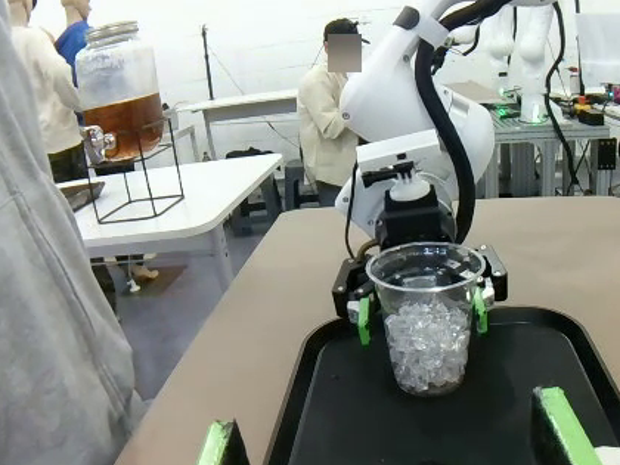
The spot at (232, 27) — depth? In metres, please.
3.75 metres.
Can you tell if the spot at (306, 30) is closer to the camera than the spot at (304, 223)?
No.
Is the spot at (391, 121) further away from the camera than the spot at (259, 49)?
No.
Give me the depth of the spot at (344, 50). In metres, please.
2.34 metres.
how far away is the spot at (164, 279) from the camera in this shot
In metres, please.
2.97 metres.
